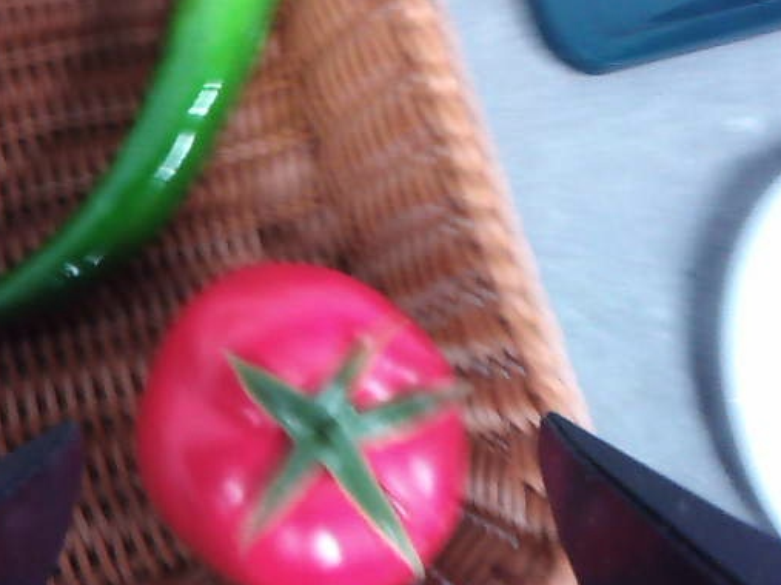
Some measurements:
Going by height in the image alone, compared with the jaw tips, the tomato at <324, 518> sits lower.
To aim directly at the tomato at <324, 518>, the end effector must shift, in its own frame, down.
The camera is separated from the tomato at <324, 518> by 15 cm.
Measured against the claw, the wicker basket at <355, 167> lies right.
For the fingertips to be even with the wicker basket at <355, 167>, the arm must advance 11 cm.
